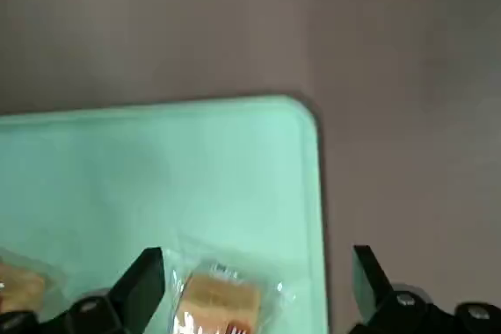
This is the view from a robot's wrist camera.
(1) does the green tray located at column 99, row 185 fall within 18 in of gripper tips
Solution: yes
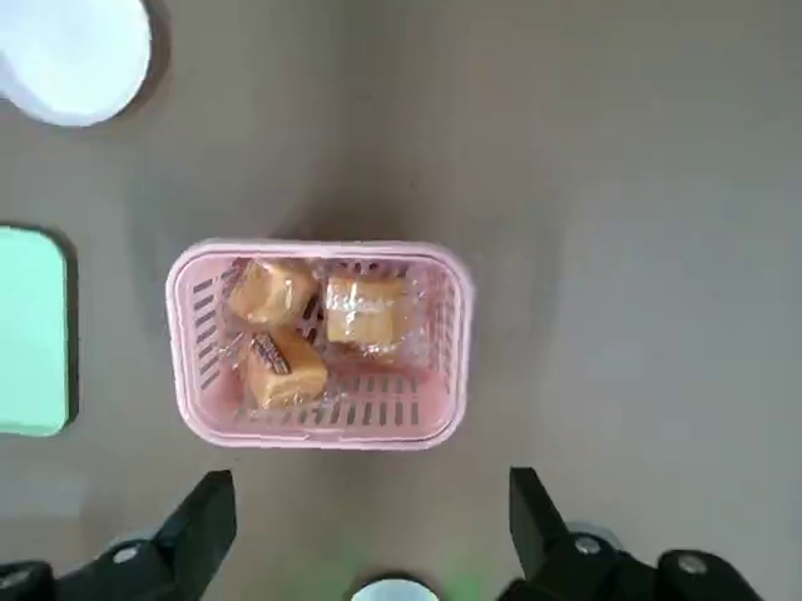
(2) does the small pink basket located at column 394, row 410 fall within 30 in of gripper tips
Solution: yes
